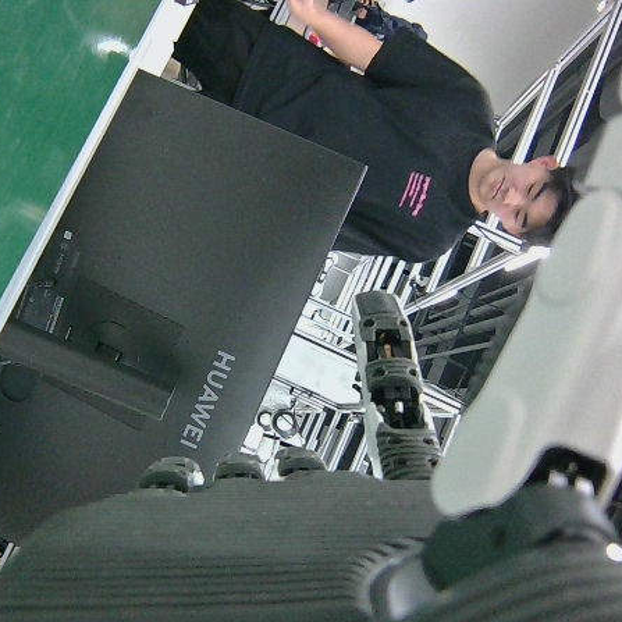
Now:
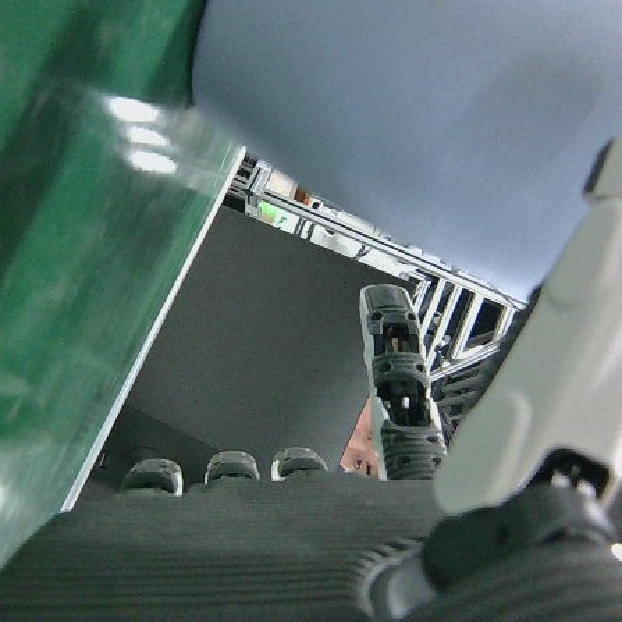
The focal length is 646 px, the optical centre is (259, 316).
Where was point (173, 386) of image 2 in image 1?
[136, 263]
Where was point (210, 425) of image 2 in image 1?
[171, 300]
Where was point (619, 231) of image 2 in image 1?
moved
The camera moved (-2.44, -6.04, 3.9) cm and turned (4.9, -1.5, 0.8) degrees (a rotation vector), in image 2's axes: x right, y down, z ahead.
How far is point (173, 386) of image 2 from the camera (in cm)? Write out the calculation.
In image 1: (136, 263)
Lens distortion: small
Corrected for the turn = (136, 263) rotated by (-4.9, 1.5, -0.8) degrees = (153, 320)
Shift in y = 320 − 386 = -66 px
Pixels from centre = 320 − 316 = 4 px
Depth = (focal length × move down − pixels from centre × move ahead) ÷ shift = (646 × (-6.04) − 4 × 3.9) ÷ (-66) = (-3901.84 − 15.6) ÷ (-66) = -3917.44 ÷ (-66) = 59.4 cm
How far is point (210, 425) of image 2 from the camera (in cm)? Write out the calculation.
In image 1: (171, 300)
Lens distortion: small
Corrected for the turn = (171, 300) rotated by (-4.9, 1.5, -0.8) degrees = (188, 356)
Shift in y = 356 − 425 = -69 px
Pixels from centre = 356 − 316 = 40 px
Depth = (focal length × move down − pixels from centre × move ahead) ÷ shift = (646 × (-6.04) − 40 × 3.9) ÷ (-69) = (-3901.84 − 156) ÷ (-69) = -4057.84 ÷ (-69) = 58.8 cm
